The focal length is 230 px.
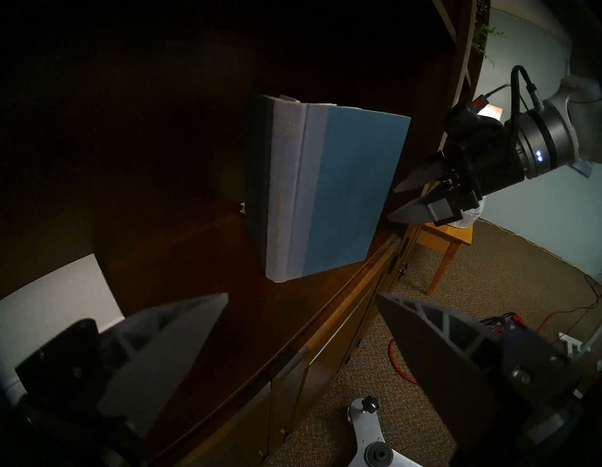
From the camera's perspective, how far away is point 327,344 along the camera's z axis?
0.349 m

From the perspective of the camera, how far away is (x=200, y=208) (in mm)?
421

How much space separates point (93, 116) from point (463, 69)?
565 millimetres

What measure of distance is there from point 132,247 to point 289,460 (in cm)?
86.4

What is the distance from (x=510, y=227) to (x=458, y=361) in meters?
3.354

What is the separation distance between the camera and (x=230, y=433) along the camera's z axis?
0.194 metres

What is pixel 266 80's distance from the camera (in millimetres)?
402

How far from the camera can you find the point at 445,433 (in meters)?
0.738

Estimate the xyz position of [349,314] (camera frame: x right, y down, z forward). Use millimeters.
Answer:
(85, 138, 390)

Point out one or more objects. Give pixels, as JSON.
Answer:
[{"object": "blue book", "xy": [351, 189]}]

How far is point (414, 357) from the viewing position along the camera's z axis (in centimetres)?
8.0

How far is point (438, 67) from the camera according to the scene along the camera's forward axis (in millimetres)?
348

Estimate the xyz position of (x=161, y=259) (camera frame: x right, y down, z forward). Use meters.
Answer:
(-0.223, 0.040, 0.350)

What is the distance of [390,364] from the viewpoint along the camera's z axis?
101.5cm

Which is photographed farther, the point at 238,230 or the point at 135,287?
the point at 238,230

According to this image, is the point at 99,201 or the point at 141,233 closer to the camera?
the point at 99,201

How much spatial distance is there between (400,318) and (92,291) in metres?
0.337

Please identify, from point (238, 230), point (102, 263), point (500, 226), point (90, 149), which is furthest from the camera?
point (500, 226)
